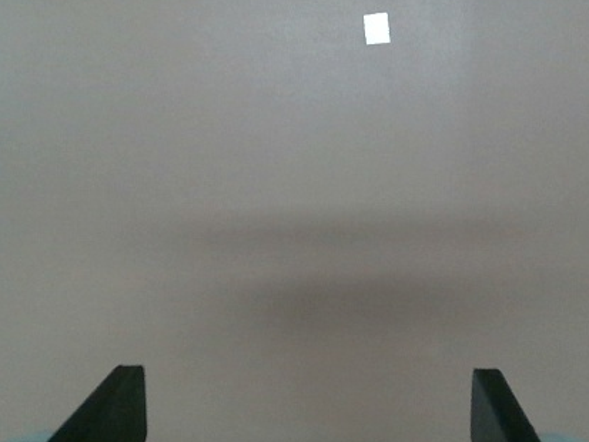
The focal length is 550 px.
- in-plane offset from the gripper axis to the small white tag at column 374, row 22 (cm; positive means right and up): (3.9, 17.6)
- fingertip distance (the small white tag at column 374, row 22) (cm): 44.7
